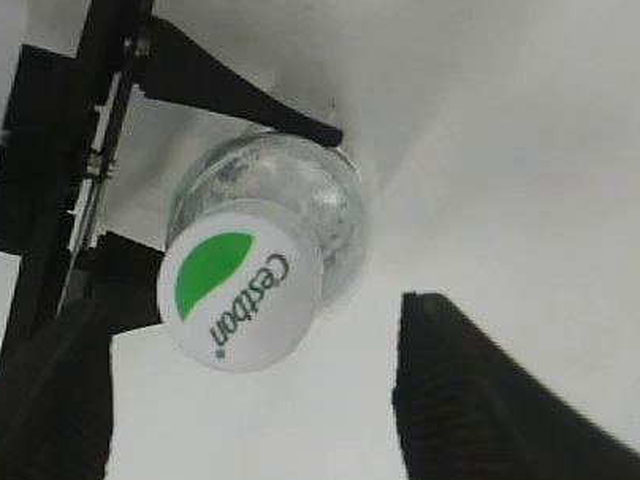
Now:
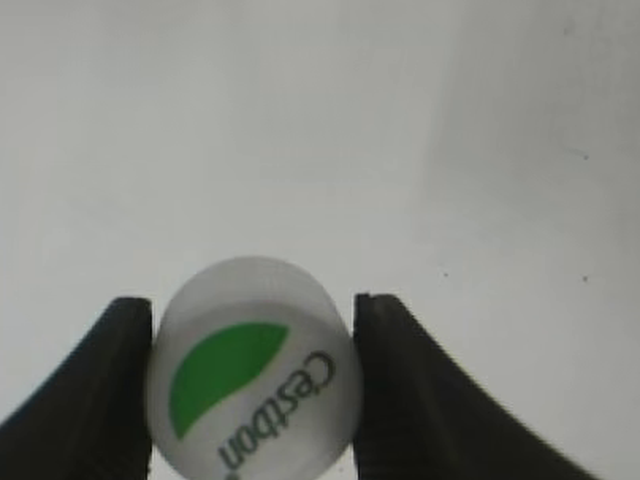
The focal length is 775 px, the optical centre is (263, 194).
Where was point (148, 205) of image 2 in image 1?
[545, 290]
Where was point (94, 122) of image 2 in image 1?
[538, 235]
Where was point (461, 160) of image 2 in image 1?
out of view
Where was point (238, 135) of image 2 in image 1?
[614, 274]
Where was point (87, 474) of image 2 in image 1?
on the gripper
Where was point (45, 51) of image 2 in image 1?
[530, 187]
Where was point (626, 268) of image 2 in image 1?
out of view
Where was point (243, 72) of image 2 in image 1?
[633, 243]
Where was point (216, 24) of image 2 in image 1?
[631, 213]
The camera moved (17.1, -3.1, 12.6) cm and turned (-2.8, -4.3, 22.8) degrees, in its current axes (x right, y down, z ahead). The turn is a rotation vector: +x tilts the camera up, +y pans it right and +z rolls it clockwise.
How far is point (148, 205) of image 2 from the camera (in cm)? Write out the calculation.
In image 1: (545, 290)
Lens distortion: small
Corrected for the turn = (545, 290) rotated by (2.8, 4.3, -22.8) degrees = (619, 123)
Shift in x = 619 - 148 = 471 px
Pixels from centre = 619 - 263 = 356 px
Depth = (focal length * move right - pixels from centre * move ahead) / shift = (775 * 17.1 - 356 * 12.6) / 471 = (13252.5 - 4485.6) / 471 = 8766.9 / 471 = 18.6 cm
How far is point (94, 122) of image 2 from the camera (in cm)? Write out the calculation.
In image 1: (538, 235)
Lens distortion: small
Corrected for the turn = (538, 235) rotated by (2.8, 4.3, -22.8) degrees = (591, 74)
Shift in x = 591 - 94 = 497 px
Pixels from centre = 591 - 263 = 328 px
Depth = (focal length * move right - pixels from centre * move ahead) / shift = (775 * 17.1 - 328 * 12.6) / 497 = (13252.5 - 4132.8) / 497 = 9119.7 / 497 = 18.3 cm
